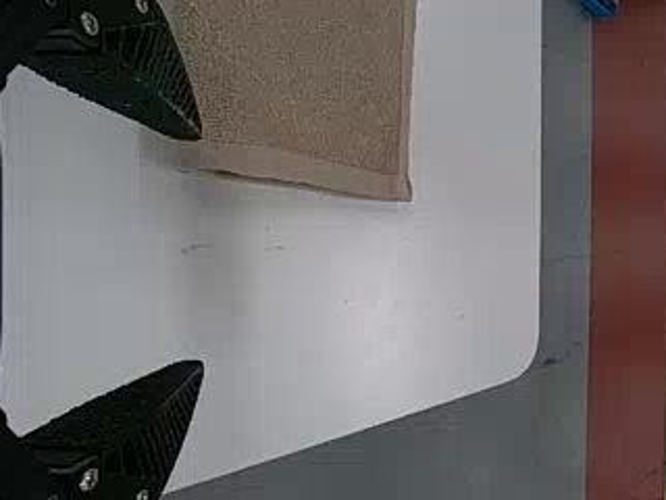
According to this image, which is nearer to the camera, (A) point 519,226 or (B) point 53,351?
(B) point 53,351

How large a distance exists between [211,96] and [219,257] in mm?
90

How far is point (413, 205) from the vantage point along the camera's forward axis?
13.38 inches

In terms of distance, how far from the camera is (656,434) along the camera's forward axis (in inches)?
90.75

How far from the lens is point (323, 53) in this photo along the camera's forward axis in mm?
293

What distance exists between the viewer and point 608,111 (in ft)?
6.21

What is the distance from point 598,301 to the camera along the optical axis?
1917 millimetres

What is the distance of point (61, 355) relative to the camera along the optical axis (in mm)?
234

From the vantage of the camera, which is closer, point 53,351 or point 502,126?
point 53,351

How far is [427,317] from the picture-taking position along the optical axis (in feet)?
1.16

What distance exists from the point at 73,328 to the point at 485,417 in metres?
1.59

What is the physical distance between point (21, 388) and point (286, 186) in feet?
0.56

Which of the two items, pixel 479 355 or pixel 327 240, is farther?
pixel 479 355

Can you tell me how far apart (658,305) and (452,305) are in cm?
251.0

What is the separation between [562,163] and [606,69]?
1.809 ft

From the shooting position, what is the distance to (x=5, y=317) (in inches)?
8.76

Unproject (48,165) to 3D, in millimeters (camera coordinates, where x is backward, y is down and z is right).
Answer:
(-229, -40, -134)

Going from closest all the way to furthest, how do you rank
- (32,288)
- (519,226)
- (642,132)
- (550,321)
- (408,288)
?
(32,288) < (408,288) < (519,226) < (550,321) < (642,132)

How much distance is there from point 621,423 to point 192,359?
249.1 cm

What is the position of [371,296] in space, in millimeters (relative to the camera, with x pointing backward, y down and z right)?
(-325, 34, 29)

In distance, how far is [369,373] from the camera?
0.33 m

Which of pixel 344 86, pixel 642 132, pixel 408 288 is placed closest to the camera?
pixel 344 86

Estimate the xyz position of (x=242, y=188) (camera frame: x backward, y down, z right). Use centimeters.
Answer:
(-27.6, -3.7, -5.3)
